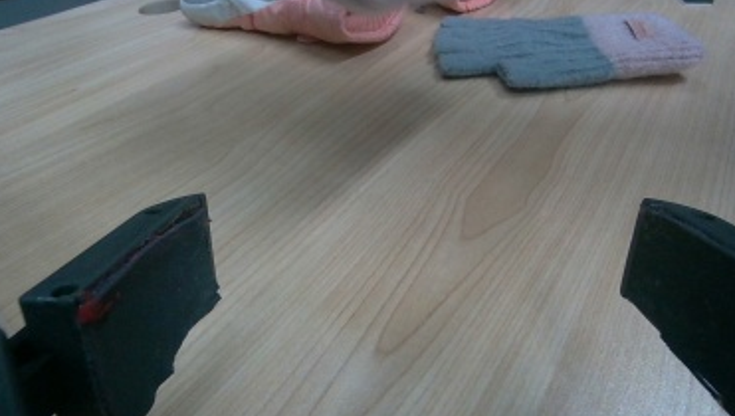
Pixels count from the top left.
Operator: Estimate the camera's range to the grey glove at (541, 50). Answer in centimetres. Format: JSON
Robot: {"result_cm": 27.2}
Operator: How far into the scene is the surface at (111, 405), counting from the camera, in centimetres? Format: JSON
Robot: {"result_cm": 6.6}
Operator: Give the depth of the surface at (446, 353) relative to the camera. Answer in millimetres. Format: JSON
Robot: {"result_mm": 134}
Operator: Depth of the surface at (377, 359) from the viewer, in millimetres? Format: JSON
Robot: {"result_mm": 135}
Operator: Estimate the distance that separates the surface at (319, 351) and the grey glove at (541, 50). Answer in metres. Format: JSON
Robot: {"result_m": 0.237}
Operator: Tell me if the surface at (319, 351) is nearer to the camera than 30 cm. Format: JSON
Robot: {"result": true}
